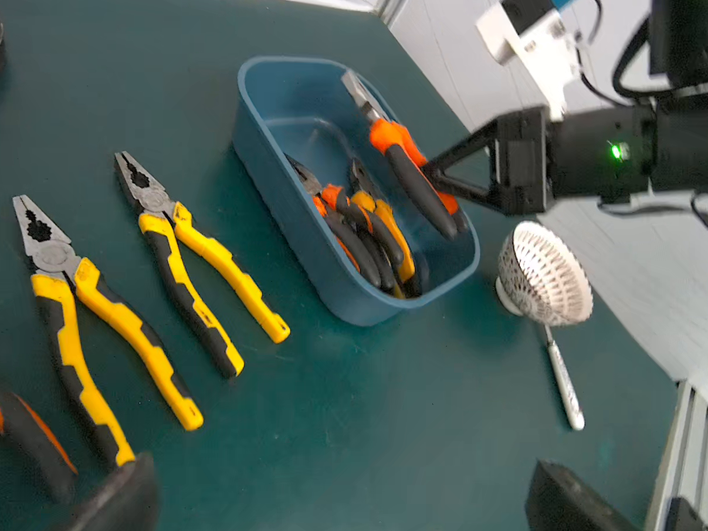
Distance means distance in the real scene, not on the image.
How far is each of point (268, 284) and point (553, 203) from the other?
0.213 meters

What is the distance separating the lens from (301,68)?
374mm

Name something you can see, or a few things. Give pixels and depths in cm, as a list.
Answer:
- orange-handled pliers (387, 138): 30.5 cm

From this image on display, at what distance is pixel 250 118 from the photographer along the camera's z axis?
31.3 cm

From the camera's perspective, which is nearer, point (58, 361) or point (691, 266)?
point (58, 361)

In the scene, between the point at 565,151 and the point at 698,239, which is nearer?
the point at 565,151

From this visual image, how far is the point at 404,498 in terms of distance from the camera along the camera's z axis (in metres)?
0.280

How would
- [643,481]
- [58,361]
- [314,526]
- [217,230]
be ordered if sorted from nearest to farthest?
[58,361], [314,526], [217,230], [643,481]

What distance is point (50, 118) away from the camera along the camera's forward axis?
0.287m

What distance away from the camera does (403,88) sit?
0.593m

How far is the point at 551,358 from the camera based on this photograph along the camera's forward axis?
0.437 m

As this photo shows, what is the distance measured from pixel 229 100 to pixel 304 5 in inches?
10.68

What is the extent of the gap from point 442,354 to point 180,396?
0.752ft

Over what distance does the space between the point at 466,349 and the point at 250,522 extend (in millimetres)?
239

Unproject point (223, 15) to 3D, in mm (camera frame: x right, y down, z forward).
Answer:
(-154, -275, 458)

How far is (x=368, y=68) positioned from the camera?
0.570 metres

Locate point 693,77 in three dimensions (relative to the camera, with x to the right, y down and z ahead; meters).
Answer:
(0.184, -0.095, 0.217)

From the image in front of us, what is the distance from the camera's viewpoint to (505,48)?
0.266m
